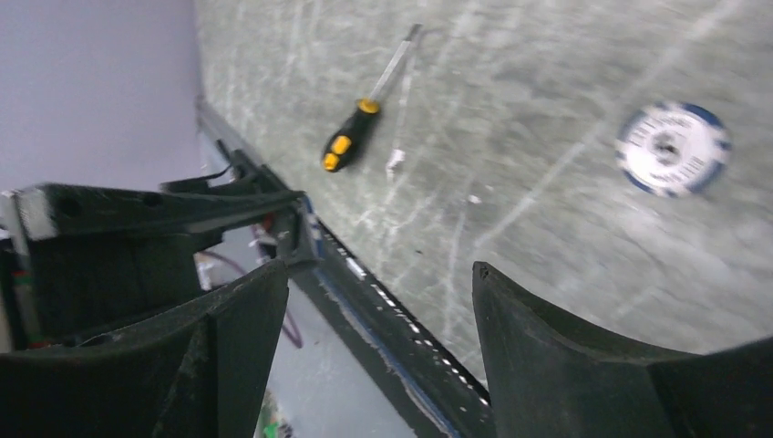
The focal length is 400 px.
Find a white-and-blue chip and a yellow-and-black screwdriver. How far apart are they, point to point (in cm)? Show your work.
White-and-blue chip: at (672, 137), depth ≈ 16.7 cm
Yellow-and-black screwdriver: at (345, 143), depth ≈ 33.4 cm
Difference in the image plane ≈ 16.2 cm
Depth difference = 33.4 − 16.7 = 16.7 cm
Distance = √(difference in the image plane² + depth difference²) = √(16.2² + 16.7²) = 23.3 cm
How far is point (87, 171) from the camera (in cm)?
65.1
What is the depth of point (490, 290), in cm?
11.6
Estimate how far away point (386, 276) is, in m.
0.371
